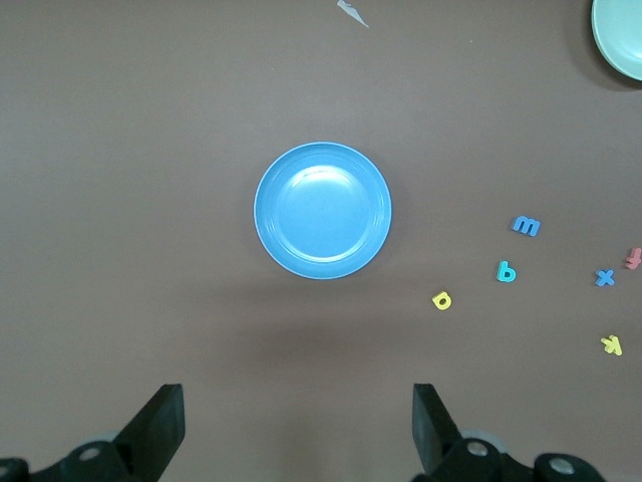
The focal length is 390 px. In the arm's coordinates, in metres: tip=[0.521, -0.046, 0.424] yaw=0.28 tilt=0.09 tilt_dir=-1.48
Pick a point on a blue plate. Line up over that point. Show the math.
Blue plate: pixel (322, 203)
Where the gripper would land: (321, 238)
Offset right in the image ≈ 0.002 m
Offset up in the image ≈ 0.051 m
Image right, in the arm's axes = (cos(yaw), sin(yaw)) = (cos(0.28), sin(0.28)) = (0.961, 0.276)
Image up, in the arm's axes = (-sin(yaw), cos(yaw)) = (-0.276, 0.961)
Move = offset right · image right + offset up · image up = 0.002 · (0.961, 0.276) + 0.051 · (-0.276, 0.961) = (-0.012, 0.050) m
Target = tip + move = (0.521, -0.046) + (-0.012, 0.050) = (0.509, 0.004) m
Distance to move = √((-0.012)² + 0.050²) = 0.051 m
Lined up before the move (within 0.02 m)? 0.051 ≥ 0.02, so no
